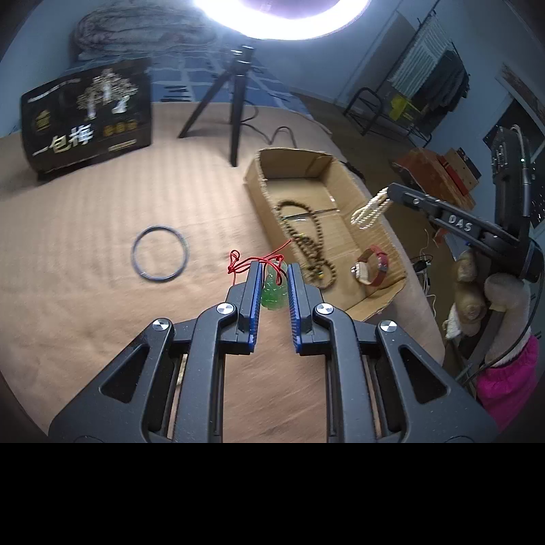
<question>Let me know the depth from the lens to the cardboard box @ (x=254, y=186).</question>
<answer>0.292 m</answer>
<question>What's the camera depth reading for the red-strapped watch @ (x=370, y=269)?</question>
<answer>0.312 m</answer>
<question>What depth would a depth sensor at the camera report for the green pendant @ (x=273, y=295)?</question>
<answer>0.124 m</answer>
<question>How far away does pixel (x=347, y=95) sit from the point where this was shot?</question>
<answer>1.882 m</answer>
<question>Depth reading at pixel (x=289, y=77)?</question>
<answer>1.562 m</answer>
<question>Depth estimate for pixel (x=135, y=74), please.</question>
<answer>0.206 m</answer>
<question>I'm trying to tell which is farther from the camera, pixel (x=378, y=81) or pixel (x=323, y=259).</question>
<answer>pixel (x=378, y=81)</answer>
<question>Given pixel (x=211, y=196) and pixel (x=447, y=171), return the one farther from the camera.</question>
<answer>pixel (x=447, y=171)</answer>
